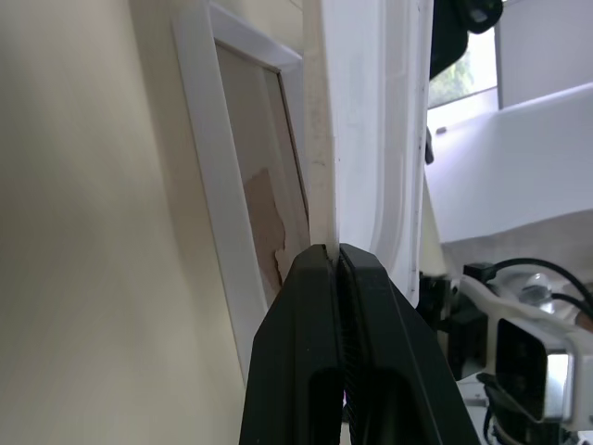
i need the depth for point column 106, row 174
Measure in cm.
13

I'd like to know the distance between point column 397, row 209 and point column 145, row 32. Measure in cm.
14

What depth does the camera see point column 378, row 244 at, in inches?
7

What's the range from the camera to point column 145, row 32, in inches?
6

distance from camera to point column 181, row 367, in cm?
15

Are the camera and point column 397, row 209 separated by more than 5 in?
yes

